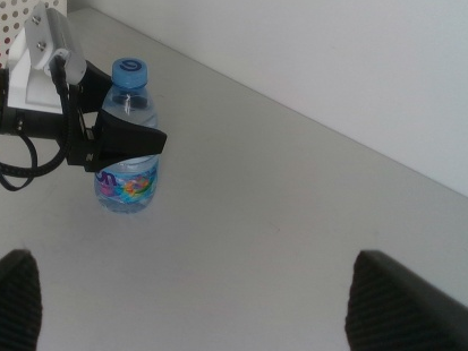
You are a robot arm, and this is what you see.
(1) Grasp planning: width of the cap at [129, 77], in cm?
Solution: 2.9cm
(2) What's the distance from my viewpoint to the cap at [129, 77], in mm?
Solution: 429mm
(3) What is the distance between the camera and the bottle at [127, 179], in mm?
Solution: 480mm
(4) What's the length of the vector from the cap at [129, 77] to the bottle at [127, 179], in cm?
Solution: 10.2cm
